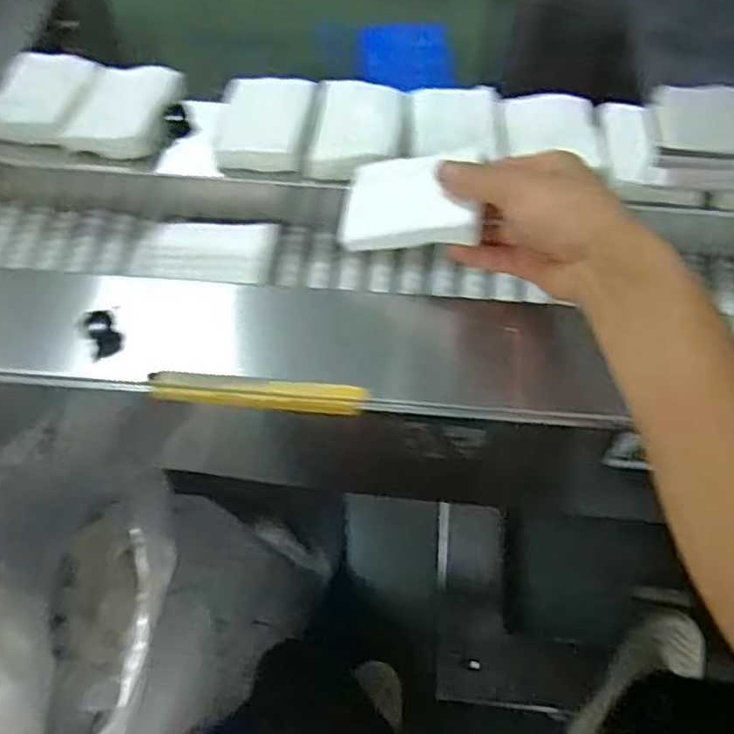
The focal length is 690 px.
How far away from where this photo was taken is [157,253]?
0.610m

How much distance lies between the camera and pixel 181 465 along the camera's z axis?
70.7cm

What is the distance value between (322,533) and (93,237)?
1.638 ft

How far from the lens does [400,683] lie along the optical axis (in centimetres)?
116.5

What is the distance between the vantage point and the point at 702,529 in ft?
1.133

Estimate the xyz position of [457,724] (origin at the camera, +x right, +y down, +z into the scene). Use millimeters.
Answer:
(142, 565, 1092)

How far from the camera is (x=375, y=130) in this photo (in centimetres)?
57.4

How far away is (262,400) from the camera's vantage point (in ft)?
1.488

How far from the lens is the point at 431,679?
44.12 inches

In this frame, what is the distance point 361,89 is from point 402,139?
0.070 m

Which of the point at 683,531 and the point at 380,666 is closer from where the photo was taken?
the point at 683,531

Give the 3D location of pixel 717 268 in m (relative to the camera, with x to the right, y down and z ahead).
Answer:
(0.311, -0.087, 0.611)

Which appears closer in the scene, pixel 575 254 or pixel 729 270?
pixel 575 254

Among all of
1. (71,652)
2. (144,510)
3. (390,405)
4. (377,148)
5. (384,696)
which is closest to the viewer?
(390,405)

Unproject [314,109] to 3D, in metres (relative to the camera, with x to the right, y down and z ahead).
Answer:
(-0.045, -0.221, 0.588)

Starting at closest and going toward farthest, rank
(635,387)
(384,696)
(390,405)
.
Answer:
1. (635,387)
2. (390,405)
3. (384,696)

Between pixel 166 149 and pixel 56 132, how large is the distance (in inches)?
3.69

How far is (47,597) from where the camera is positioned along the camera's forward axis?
0.940 metres

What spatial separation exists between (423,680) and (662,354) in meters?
0.929

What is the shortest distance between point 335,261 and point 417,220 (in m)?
0.146

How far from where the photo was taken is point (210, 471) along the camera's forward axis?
2.342 ft

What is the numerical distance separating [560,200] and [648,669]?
32.74 inches
